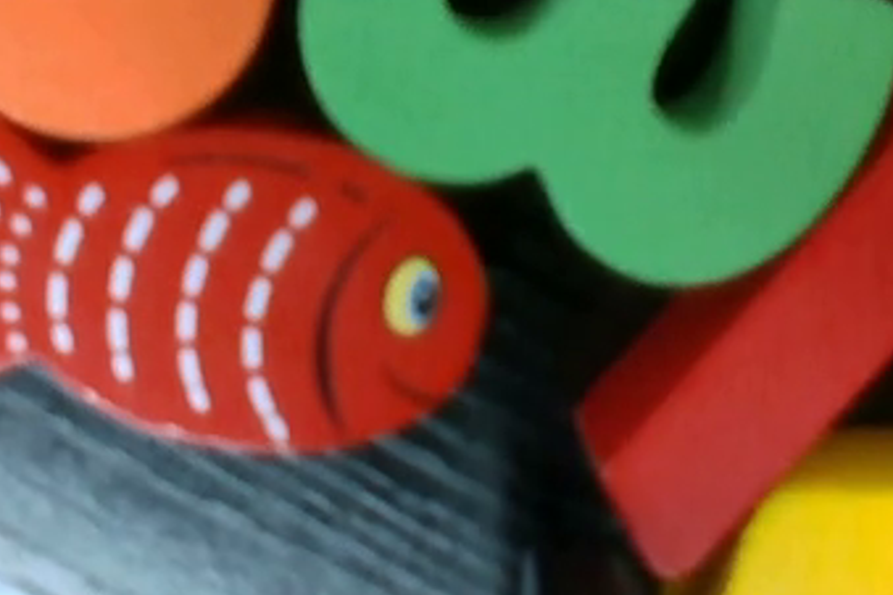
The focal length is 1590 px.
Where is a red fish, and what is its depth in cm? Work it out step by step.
Location: (188, 285)
Opposite edges: (170, 434), (215, 127)
Span in the image = √((215 − 170)² + (434 − 127)²) = 310 px
True span ≈ 2.3 cm
Depth = focal length × true span ÷ span in the image = 1590 × 2.3 ÷ 310 = 11.8 cm
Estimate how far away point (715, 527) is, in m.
0.116
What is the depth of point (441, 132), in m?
0.108
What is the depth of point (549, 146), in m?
0.108
